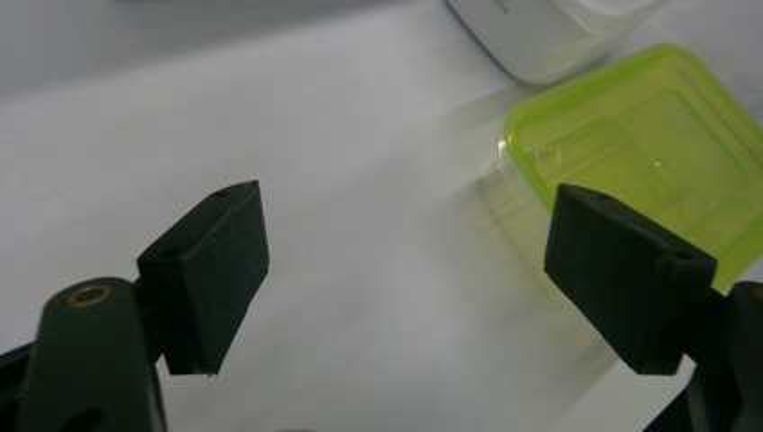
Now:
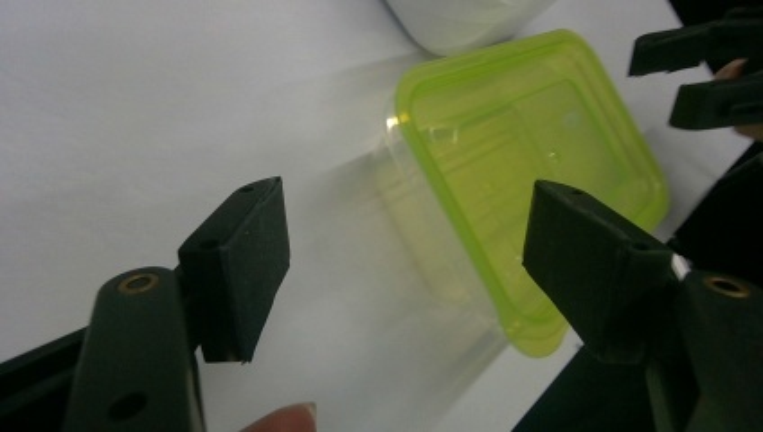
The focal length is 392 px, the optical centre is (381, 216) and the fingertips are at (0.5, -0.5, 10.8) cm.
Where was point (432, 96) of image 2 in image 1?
[536, 123]
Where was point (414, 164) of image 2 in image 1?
[523, 183]
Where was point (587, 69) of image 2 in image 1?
[692, 76]
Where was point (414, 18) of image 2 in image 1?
[512, 57]
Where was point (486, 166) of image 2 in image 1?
[591, 179]
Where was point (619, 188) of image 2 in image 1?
[743, 191]
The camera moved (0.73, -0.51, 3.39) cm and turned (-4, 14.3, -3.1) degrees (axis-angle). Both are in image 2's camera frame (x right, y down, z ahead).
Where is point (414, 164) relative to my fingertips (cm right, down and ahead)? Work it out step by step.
Same point in image 1: (523, 183)
Lens distortion: small
Without the rotation = (523, 183) rotated by (4, -14.3, 3.1) degrees = (422, 163)
Disparity in x = 422 - 414 = 8 px, too small to triangulate
Depth ≈ 13.9 cm
Right of the camera = (x - centre x) · depth / focal length = (414 - 381) · 13.9 / 392 = 1.2 cm
Down from the camera = (y - centre y) · depth / focal length = (164 - 216) · 13.9 / 392 = -1.8 cm
From the fingertips = (right, down, depth) - fingertips = (1.2, -1.8, 13.9) - (0.5, -0.5, 10.8) = (0.7, -1.3, 3.1) cm
Between the fingers? no
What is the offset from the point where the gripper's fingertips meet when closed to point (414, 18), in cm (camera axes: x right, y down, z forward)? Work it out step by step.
Same point in image 1: (512, 57)
Lens distortion: small
Without the rotation = (512, 57) rotated by (4, -14.3, 3.1) degrees = (421, 38)
Disparity in y = 38 - 18 = 20 px
Pixels from centre = 38 - 216 = -178 px
Depth = (focal length · move down - pixels from centre · move ahead) / disparity = (392 · (-0.51) - (-178) · 3.39) / 20 = (-199.92 - (-603.42)) / 20 = 403.5 / 20 = 20.2 cm
Right of the camera = (x - centre x) · depth / focal length = (414 - 381) · 20.2 / 392 = 1.7 cm
Down from the camera = (y - centre y) · depth / focal length = (18 - 216) · 20.2 / 392 = -10.2 cm
From the fingertips = (right, down, depth) - fingertips = (1.7, -10.2, 20.2) - (0.5, -0.5, 10.8) = (1.2, -9.7, 9.4) cm
Between the fingers? no
